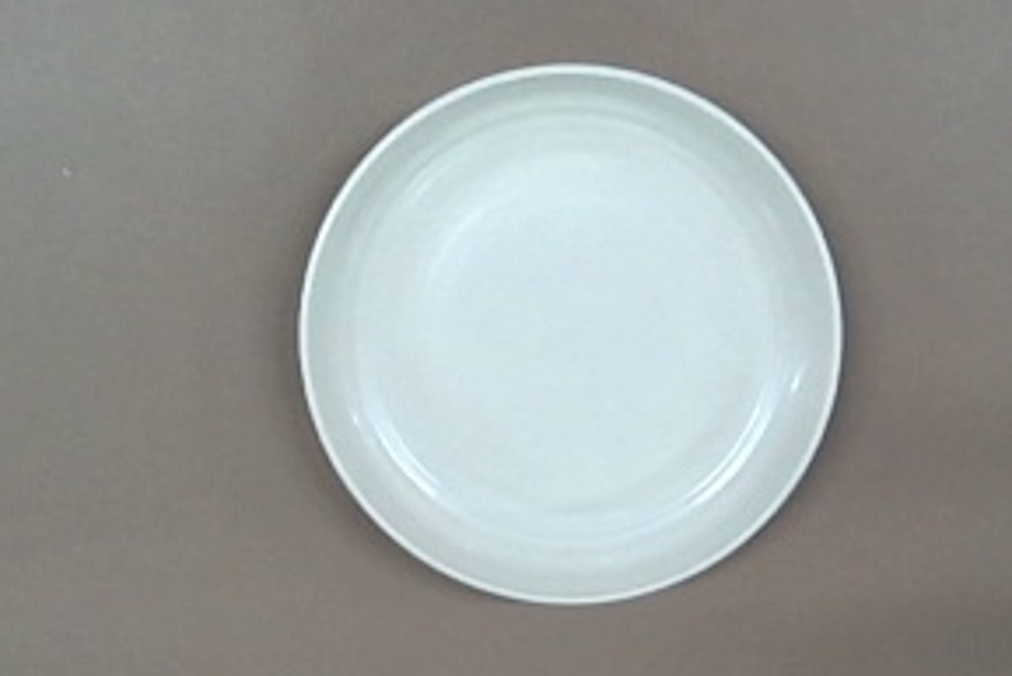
(1) camera to the beige plate distance pls
Tell me briefly.
Solution: Somewhere near 20.3 in.
(2) Tell me the width of the beige plate in the real world. Tell me briefly.
Solution: Just about 7.8 in.
